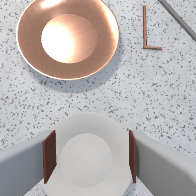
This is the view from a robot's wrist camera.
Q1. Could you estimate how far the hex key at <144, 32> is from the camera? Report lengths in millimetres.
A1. 402 mm.

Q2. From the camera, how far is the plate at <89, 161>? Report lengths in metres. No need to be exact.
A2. 0.34 m.

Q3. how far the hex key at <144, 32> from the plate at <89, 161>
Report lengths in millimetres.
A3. 240 mm.

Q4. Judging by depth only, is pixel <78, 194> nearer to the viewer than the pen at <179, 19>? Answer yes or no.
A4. Yes.

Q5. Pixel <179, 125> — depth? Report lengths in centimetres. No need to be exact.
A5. 37 cm.

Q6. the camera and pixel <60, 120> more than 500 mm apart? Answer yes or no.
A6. No.

